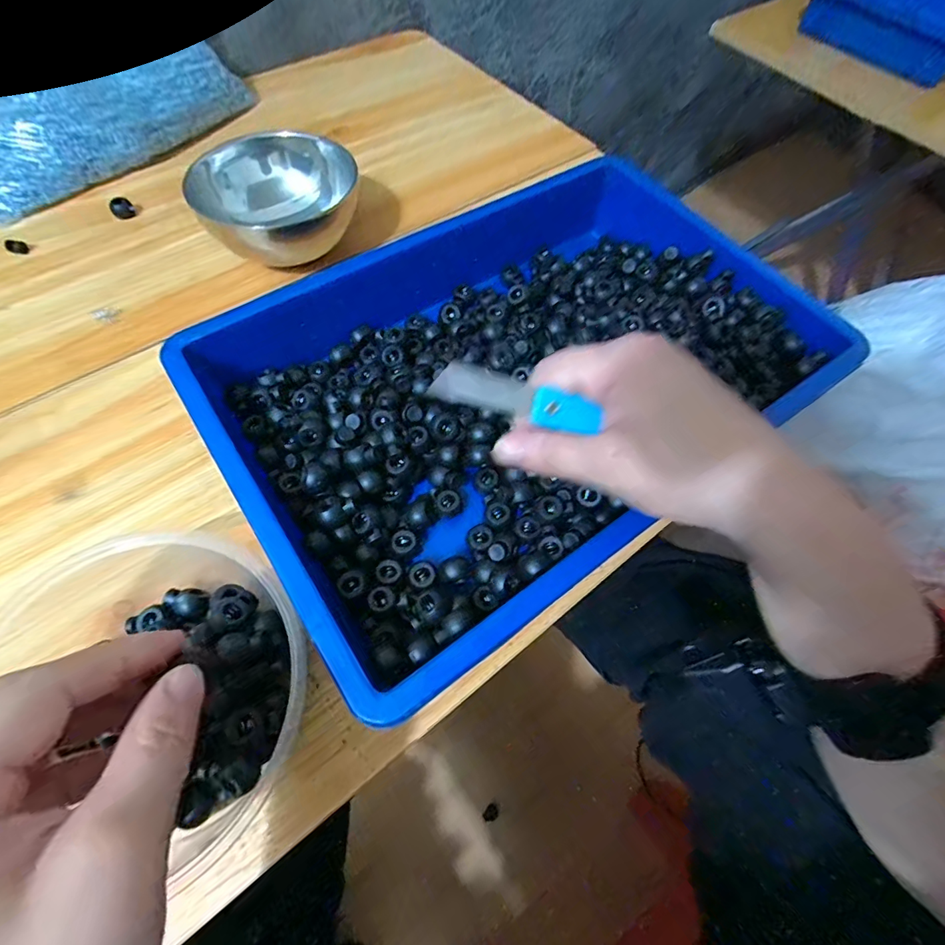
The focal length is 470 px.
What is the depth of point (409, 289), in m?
0.274
